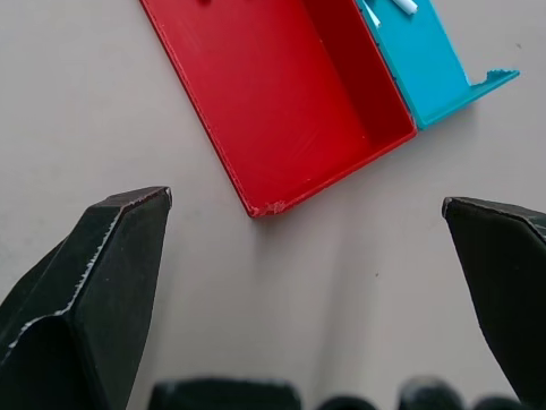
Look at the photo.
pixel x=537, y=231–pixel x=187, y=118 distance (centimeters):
14.1
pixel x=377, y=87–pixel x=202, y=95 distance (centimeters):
7.4
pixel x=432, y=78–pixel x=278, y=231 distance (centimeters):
11.5
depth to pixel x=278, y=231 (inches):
7.4
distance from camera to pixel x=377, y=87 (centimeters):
18.8
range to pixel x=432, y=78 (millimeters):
224
